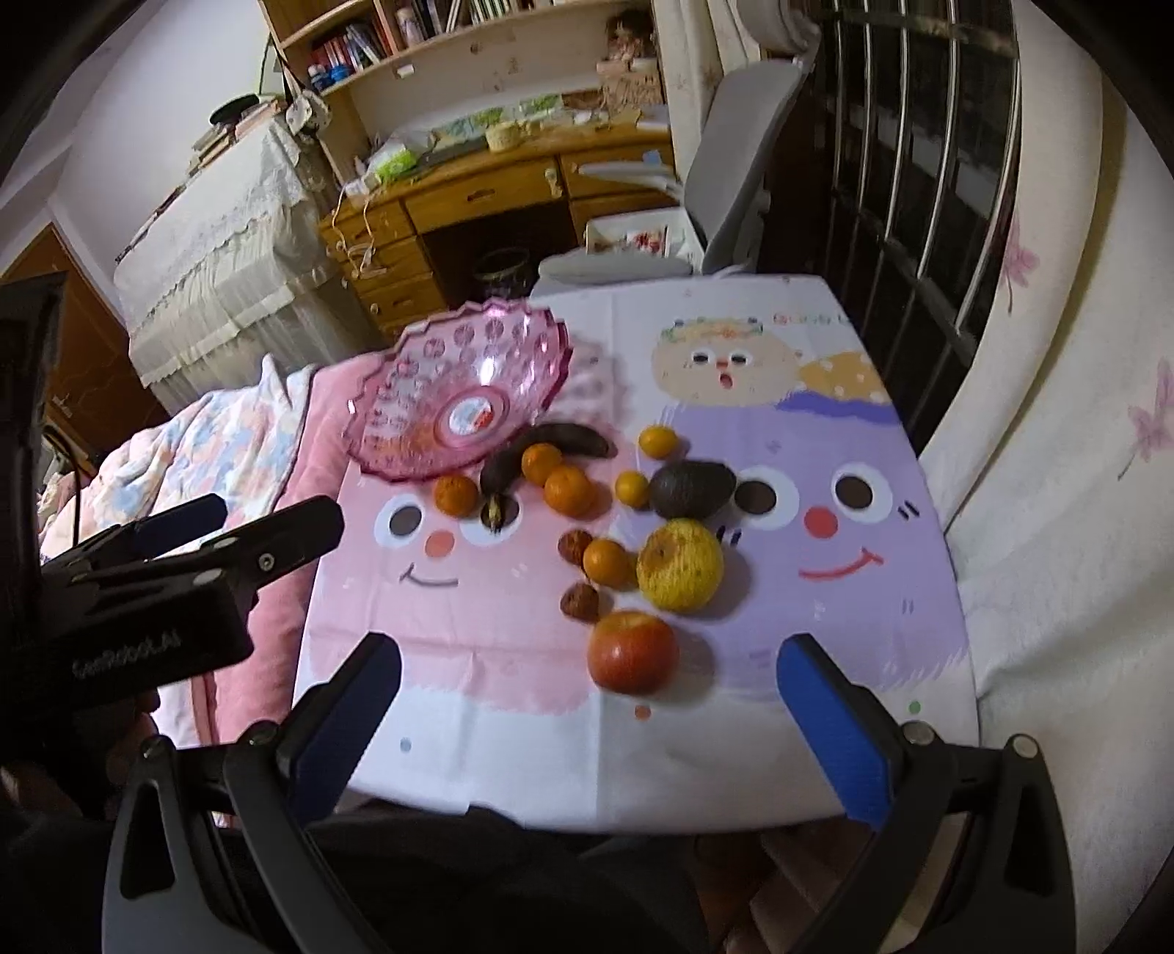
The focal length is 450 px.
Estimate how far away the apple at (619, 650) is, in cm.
31.8
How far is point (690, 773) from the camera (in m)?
0.292
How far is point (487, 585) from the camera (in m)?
0.403
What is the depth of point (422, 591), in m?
0.414
